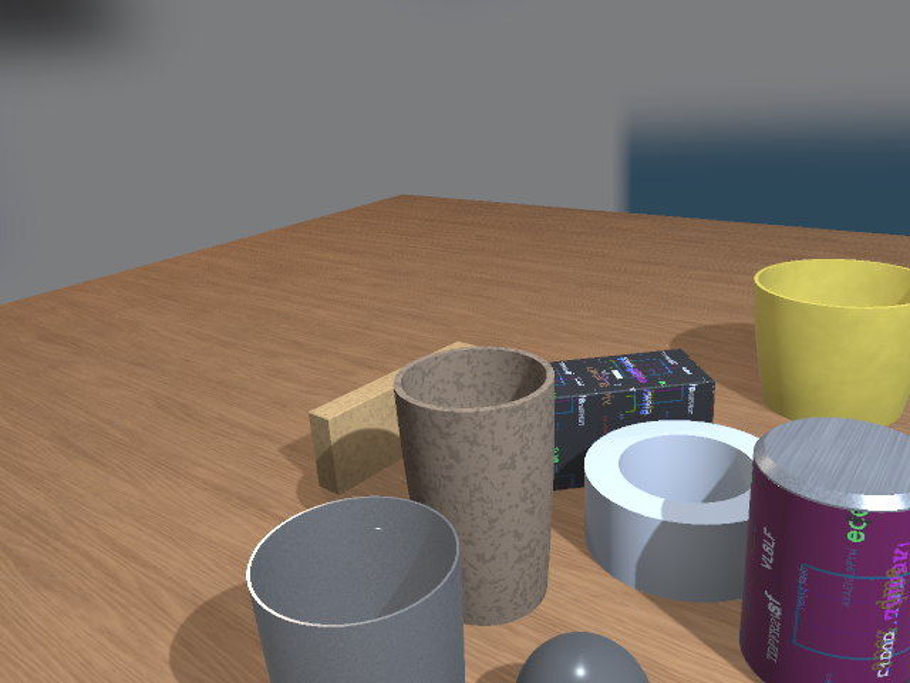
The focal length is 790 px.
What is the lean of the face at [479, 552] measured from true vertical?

4°

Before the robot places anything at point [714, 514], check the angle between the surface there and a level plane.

0°

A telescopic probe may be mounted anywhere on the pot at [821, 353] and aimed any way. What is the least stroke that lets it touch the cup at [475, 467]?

9.4 in

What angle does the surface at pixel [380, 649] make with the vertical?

1°

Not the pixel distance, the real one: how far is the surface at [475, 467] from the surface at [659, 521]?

4.2 in

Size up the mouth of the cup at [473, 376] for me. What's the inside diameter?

2.9 in

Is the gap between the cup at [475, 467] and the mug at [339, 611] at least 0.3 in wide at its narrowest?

Yep

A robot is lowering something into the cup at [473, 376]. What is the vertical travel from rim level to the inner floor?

4.8 in

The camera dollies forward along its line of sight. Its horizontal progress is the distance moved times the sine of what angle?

69°

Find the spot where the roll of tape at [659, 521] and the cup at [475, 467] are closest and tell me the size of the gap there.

1.1 in

